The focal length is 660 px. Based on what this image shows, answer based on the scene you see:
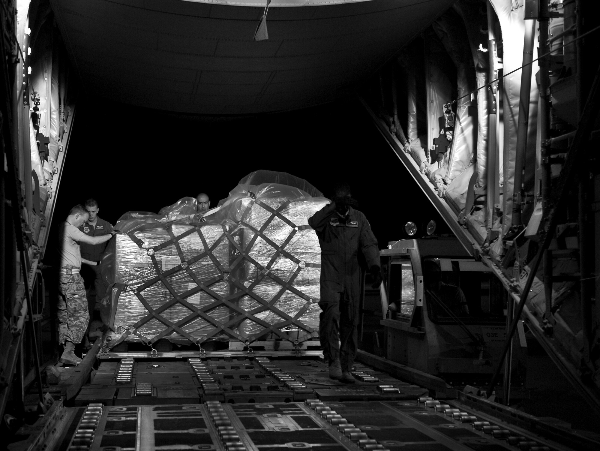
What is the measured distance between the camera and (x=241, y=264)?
24.1ft

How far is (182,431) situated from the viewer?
3719 mm

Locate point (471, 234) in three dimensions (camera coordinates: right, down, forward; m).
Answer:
(1.41, 0.07, 5.42)

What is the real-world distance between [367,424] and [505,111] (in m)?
2.60

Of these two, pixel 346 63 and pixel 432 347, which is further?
pixel 346 63

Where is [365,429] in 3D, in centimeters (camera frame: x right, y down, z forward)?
(38, 118, 383)

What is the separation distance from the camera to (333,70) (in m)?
7.77

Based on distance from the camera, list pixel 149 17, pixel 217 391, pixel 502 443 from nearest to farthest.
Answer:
pixel 502 443 < pixel 217 391 < pixel 149 17

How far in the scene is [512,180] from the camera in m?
4.92

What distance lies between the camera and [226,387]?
16.5ft

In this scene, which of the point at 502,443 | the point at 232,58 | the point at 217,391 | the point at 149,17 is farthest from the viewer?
the point at 232,58

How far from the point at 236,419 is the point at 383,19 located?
13.2ft

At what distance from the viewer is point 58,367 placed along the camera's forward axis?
21.3ft

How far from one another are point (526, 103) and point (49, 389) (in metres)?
3.97

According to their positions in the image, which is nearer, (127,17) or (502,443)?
(502,443)

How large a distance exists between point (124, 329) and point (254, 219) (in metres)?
1.85

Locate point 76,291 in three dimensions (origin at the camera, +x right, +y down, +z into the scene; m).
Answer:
(-2.43, 0.71, 7.17)

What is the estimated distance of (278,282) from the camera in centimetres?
732

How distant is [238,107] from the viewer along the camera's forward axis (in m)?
9.14

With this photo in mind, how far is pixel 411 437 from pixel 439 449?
305 mm

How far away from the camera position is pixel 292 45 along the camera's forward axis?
674 centimetres

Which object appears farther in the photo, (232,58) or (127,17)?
(232,58)

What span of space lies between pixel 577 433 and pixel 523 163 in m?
1.99
